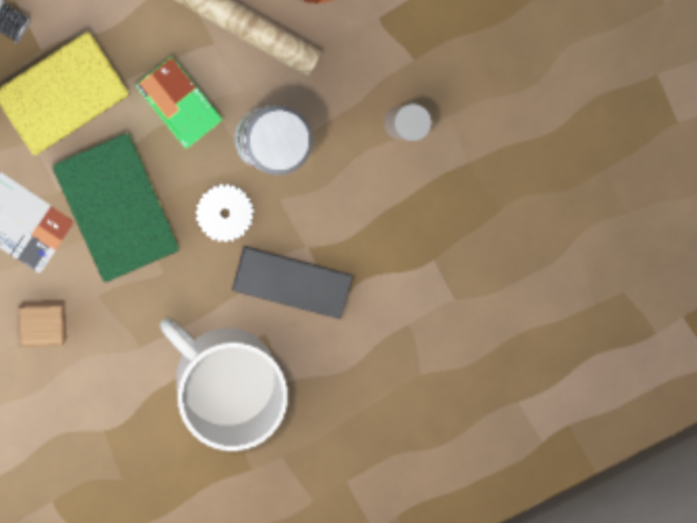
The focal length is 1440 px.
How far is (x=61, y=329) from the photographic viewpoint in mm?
1177

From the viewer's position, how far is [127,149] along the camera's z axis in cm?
118.2

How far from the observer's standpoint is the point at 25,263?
1.21m

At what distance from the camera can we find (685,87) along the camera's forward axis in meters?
1.28

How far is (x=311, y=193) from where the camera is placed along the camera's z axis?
4.078ft

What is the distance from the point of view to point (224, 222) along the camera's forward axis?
121.9 centimetres

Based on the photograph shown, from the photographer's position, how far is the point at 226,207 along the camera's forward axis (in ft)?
4.05

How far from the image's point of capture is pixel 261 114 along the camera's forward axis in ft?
3.60

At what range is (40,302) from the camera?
3.941ft
